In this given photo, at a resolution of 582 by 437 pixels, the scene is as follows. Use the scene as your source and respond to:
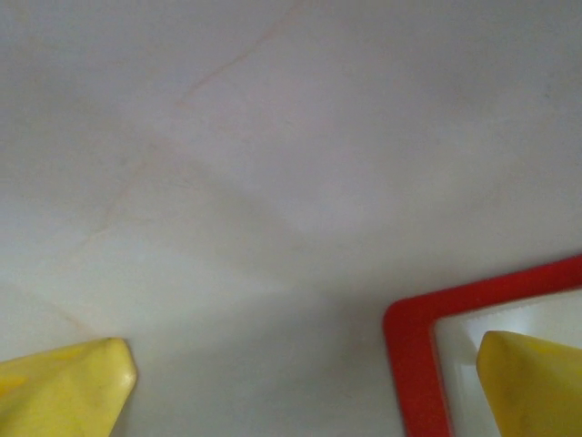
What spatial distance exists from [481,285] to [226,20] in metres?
0.097

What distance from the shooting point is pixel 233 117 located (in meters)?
0.090

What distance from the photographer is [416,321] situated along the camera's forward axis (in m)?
0.099

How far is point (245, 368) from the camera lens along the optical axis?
97 millimetres

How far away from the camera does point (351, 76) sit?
0.298 ft

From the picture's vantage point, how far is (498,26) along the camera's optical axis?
92mm

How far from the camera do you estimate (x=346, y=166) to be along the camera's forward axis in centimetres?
9.3

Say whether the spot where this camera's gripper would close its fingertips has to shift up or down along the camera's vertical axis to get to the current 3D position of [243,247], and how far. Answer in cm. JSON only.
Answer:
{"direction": "up", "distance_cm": 2.7}

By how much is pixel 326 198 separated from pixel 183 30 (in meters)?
0.054

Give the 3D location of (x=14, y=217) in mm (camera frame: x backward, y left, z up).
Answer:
(-88, 69, 0)

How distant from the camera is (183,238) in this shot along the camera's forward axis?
92 millimetres

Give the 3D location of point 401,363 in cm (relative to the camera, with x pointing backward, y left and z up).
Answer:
(-10.0, -3.1, -4.1)

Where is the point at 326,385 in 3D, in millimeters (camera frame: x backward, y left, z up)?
(-99, -10, -47)

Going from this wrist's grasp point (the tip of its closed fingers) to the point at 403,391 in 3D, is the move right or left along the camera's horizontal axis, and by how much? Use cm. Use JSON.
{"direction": "right", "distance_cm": 3.0}

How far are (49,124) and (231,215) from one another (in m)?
0.049

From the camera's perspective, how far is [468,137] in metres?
0.095

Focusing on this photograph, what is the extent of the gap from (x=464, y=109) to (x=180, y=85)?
0.074 metres

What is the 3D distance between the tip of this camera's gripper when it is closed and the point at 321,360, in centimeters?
0.9

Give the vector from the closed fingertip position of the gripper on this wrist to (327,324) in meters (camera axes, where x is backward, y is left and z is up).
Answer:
(-0.004, -0.008, 0.006)

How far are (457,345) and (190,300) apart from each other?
0.248ft

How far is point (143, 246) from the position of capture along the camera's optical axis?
3.60 inches

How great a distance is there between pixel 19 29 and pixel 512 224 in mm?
135
